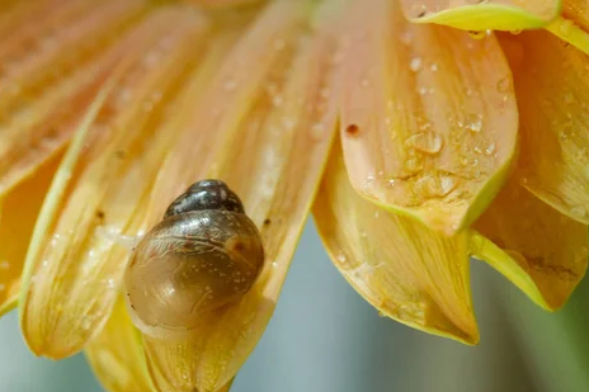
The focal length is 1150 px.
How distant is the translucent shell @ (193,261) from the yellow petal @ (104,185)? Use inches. 0.3 in.
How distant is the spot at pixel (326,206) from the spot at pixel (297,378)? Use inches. 1.0 in.
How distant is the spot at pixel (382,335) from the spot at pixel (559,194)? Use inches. 1.1 in.
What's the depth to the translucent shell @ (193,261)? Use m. 0.059 m.
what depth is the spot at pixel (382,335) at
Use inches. 3.2 in.
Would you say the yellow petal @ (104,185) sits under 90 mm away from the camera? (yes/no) Yes.
